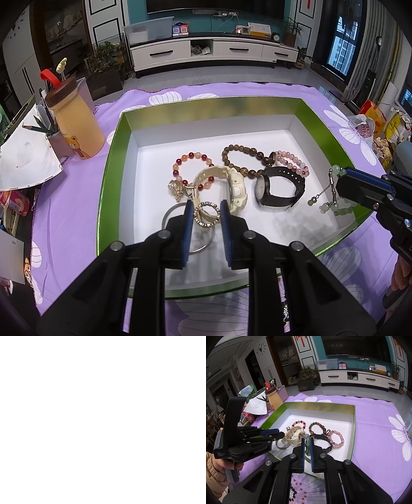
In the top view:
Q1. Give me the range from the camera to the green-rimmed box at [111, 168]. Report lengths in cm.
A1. 13.8

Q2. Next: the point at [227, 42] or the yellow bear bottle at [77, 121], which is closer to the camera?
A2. yellow bear bottle at [77, 121]

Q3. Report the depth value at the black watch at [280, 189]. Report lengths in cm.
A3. 19.5

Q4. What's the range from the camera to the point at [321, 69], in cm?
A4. 175.9

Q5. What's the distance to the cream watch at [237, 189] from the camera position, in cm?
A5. 15.2

